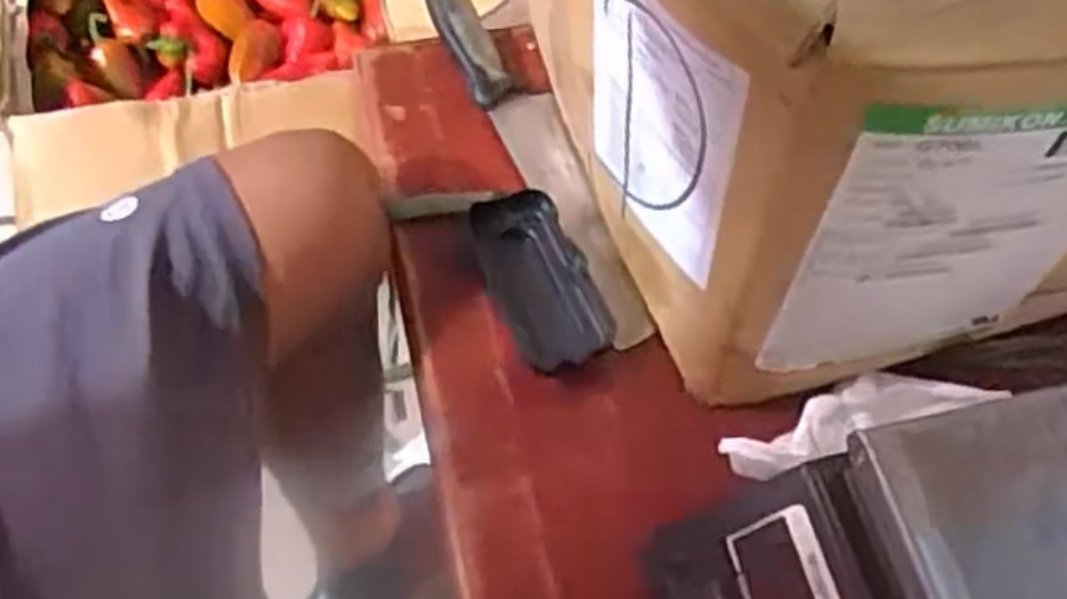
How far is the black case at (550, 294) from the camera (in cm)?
59.2
